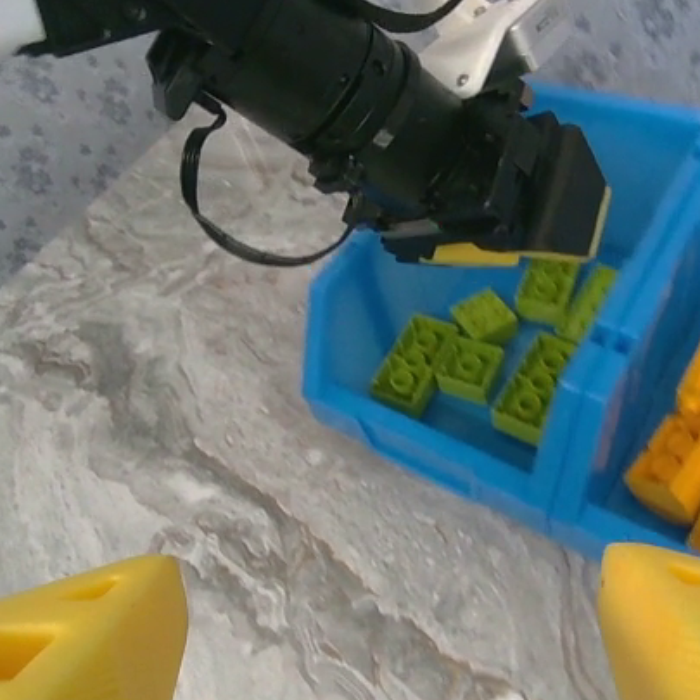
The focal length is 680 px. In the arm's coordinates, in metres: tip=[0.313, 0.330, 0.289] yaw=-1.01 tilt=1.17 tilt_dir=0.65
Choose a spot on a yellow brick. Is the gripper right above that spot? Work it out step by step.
Yellow brick: pixel (685, 455)
Spot straight below the gripper: below the image
Gap right in the image ≈ 0.105 m
Gap up in the image ≈ 0.139 m
Image right, in the arm's axes = (cos(yaw), sin(yaw)) = (cos(-1.01), sin(-1.01)) = (0.532, -0.847)
Image up, in the arm's axes = (-sin(yaw), cos(yaw)) = (0.847, 0.532)
Move = gap right * image right + gap up * image up = 0.105 * (0.532, -0.847) + 0.139 * (0.847, 0.532) = (0.174, -0.015) m
New position = tip + move = (0.313, 0.330) + (0.174, -0.015) = (0.487, 0.315) m
Distance to move = sqrt(0.174^2 + (-0.015)^2) = 0.175 m
Lined up (within 0.02 m)? 0.175 >= 0.02, so no
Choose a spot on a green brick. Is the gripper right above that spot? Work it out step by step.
Green brick: pixel (486, 317)
Spot straight below the gripper: below the image
Gap right in the image ≈ 0.017 m
Gap up in the image ≈ 0.254 m
Image right, in the arm's axes = (cos(yaw), sin(yaw)) = (cos(-1.01), sin(-1.01)) = (0.532, -0.847)
Image up, in the arm's axes = (-sin(yaw), cos(yaw)) = (0.847, 0.532)
Move = gap right * image right + gap up * image up = 0.017 * (0.532, -0.847) + 0.254 * (0.847, 0.532) = (0.224, 0.121) m
New position = tip + move = (0.313, 0.330) + (0.224, 0.121) = (0.537, 0.451) m
Distance to move = sqrt(0.224^2 + 0.121^2) = 0.255 m
Lined up (within 0.02 m)? 0.255 >= 0.02, so no
